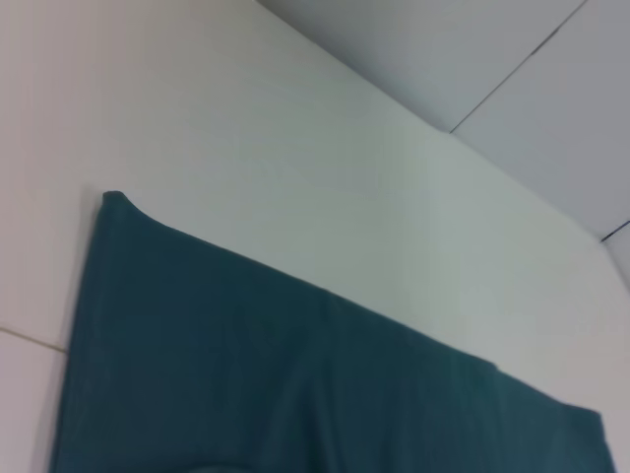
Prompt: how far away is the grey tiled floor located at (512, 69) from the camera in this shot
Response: The camera is 32.0in from the grey tiled floor located at (512, 69).

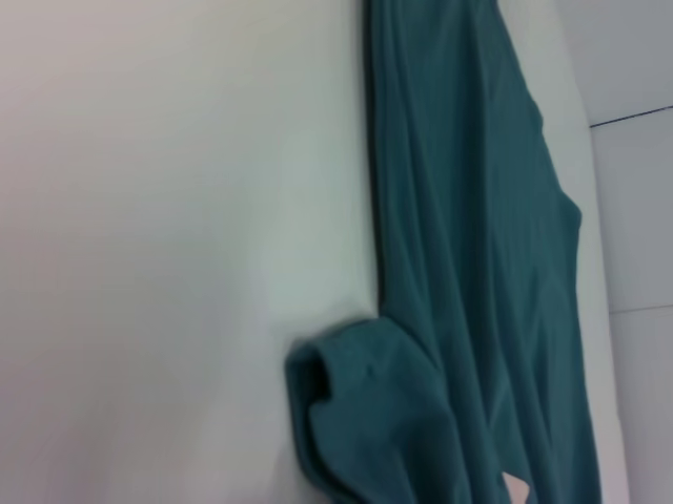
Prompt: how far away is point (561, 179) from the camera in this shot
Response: The camera is 30.7in from point (561, 179).

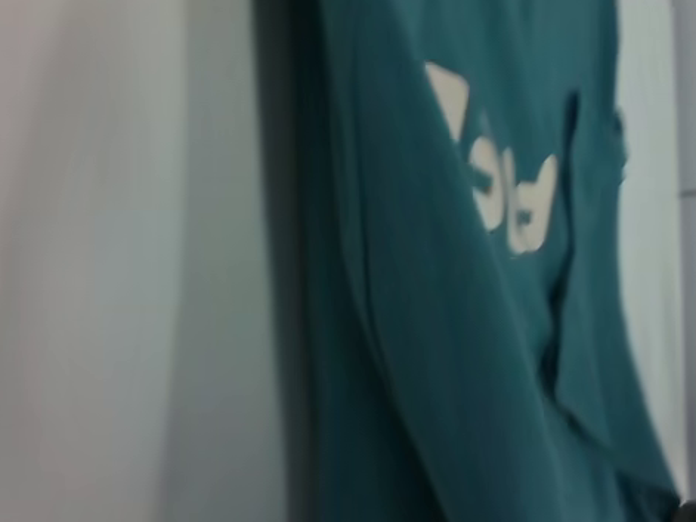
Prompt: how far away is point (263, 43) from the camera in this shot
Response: The camera is 9.3in from point (263, 43).

